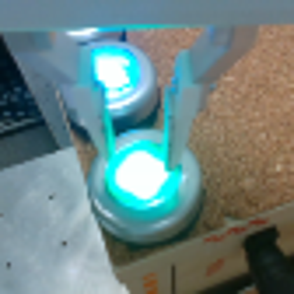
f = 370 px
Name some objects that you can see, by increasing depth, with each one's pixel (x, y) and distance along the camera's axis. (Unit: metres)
round silver push light: [134, 194]; 0.204 m
round silver push light: [127, 75]; 0.245 m
black plastic part: [267, 264]; 0.279 m
cardboard box: [187, 267]; 0.302 m
black keyboard: [19, 110]; 1.890 m

